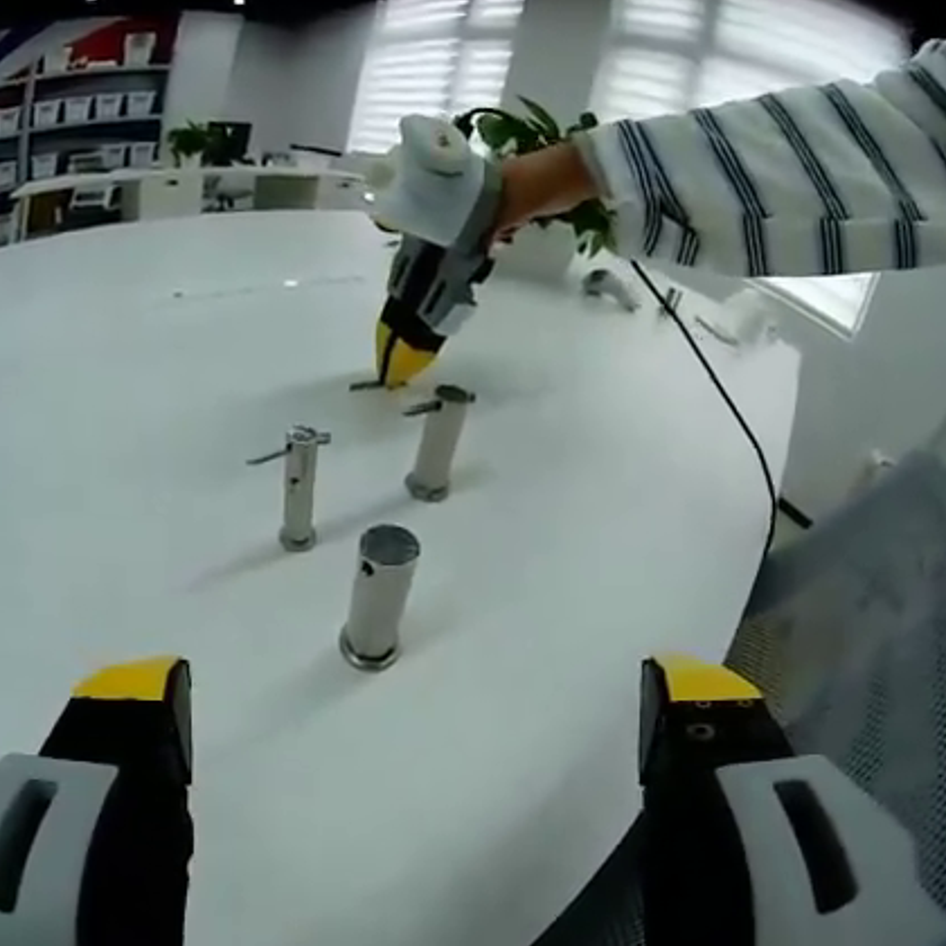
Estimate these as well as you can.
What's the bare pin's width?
0.8 inches
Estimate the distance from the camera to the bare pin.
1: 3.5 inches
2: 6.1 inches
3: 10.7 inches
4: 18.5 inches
2
